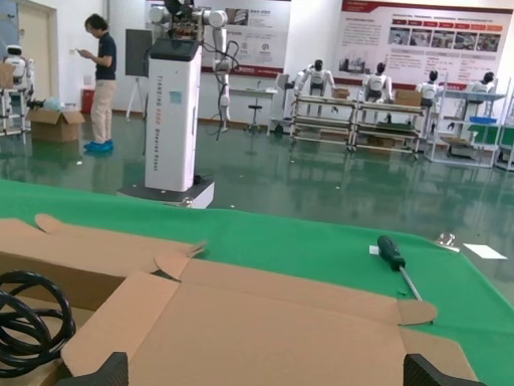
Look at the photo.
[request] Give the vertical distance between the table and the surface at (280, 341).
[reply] Around 4.7 cm.
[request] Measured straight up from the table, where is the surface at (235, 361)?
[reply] Around 4.6 cm.
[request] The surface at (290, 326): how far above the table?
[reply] Around 4.8 cm.
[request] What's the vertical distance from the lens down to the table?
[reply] Around 26.9 cm.
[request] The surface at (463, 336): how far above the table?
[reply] Around 0.0 cm.
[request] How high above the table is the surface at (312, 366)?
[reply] Around 4.5 cm.
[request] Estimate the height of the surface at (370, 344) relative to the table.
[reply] Around 4.7 cm.
